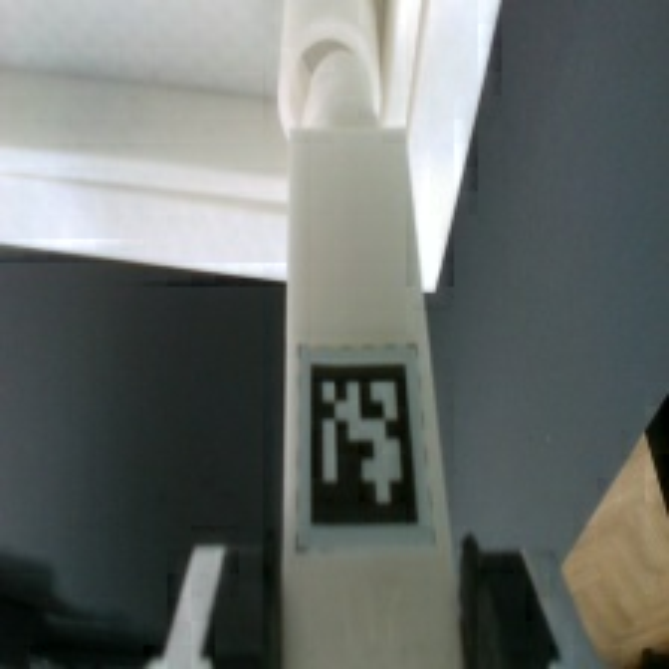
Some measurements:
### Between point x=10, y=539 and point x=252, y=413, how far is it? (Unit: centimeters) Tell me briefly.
The Euclidean distance from point x=252, y=413 to point x=10, y=539 measures 21.3 cm.

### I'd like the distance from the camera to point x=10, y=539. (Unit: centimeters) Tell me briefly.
Relative to the camera, point x=10, y=539 sits at a depth of 35.0 cm.

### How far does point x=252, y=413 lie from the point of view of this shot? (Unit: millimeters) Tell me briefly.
In this image, the depth of point x=252, y=413 is roughly 280 mm.

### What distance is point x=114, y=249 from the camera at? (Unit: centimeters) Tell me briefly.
Point x=114, y=249 has a depth from the camera of 18.0 cm.

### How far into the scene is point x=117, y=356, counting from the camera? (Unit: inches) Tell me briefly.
Looking through the camera, point x=117, y=356 is about 10.1 in away.

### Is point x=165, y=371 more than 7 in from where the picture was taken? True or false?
True.

